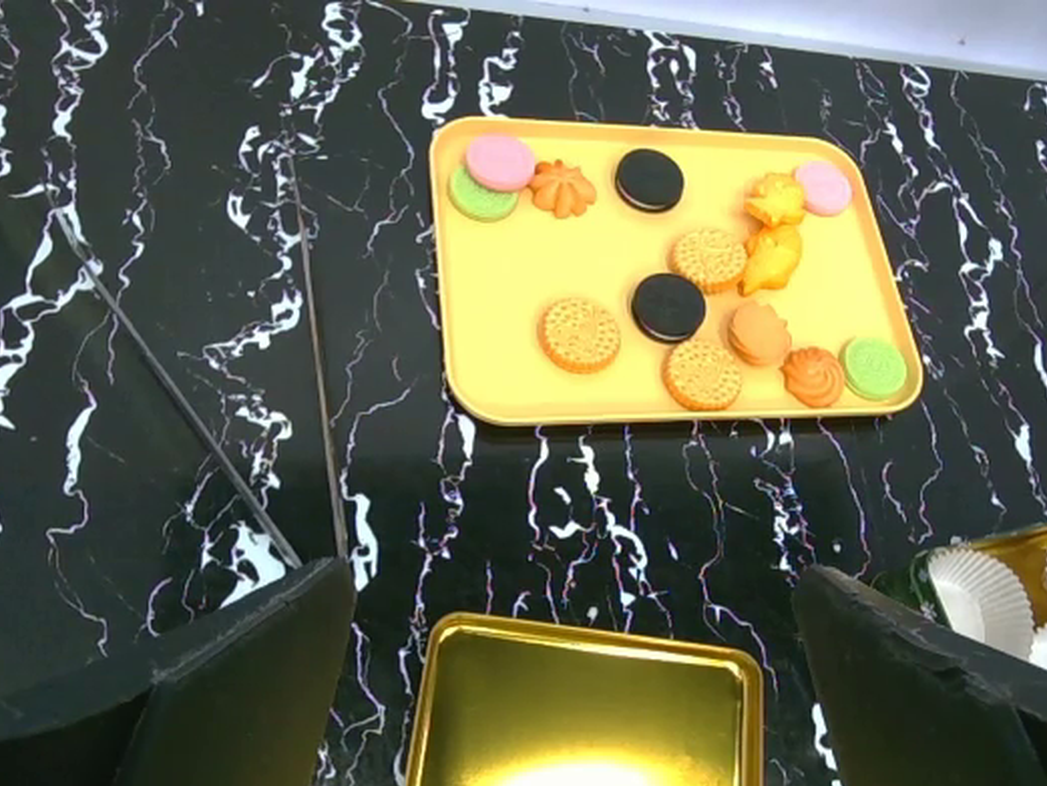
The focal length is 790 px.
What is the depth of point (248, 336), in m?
0.434
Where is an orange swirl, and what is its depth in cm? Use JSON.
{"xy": [812, 370], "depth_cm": 48.8}
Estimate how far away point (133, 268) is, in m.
0.435
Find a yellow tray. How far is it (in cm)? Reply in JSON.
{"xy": [505, 270], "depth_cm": 48.2}
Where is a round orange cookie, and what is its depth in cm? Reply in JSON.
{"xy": [710, 256], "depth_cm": 50.2}
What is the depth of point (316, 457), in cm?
41.8
